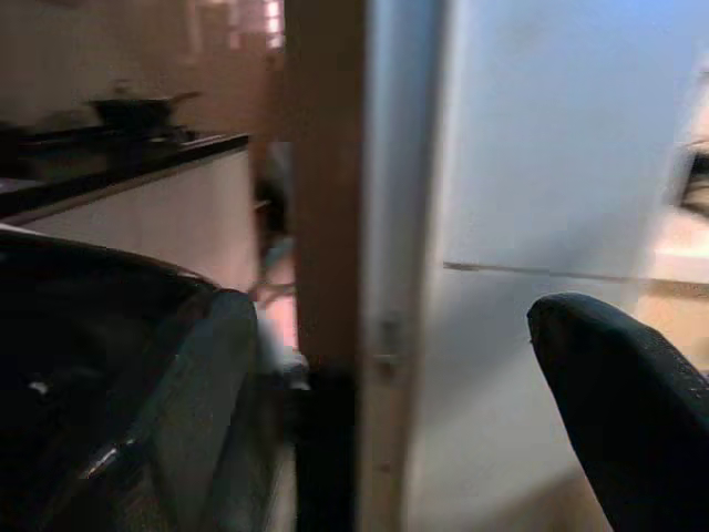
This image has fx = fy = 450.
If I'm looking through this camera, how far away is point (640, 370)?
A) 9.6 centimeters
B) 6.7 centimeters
B

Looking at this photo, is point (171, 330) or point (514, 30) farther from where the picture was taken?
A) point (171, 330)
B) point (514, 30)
B

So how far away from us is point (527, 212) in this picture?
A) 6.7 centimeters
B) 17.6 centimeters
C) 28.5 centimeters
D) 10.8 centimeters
C

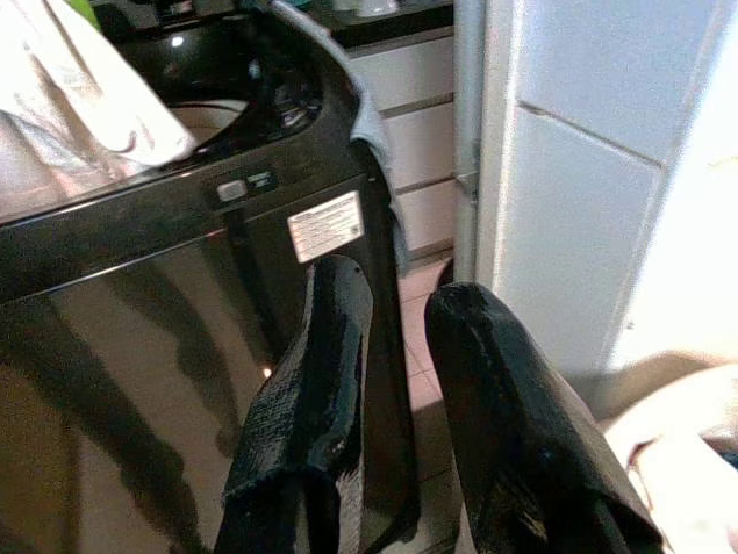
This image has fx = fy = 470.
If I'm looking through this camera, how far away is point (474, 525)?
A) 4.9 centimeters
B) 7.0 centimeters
B

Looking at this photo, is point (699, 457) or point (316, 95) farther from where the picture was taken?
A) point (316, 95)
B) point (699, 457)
A

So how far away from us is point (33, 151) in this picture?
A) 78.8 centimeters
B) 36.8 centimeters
B

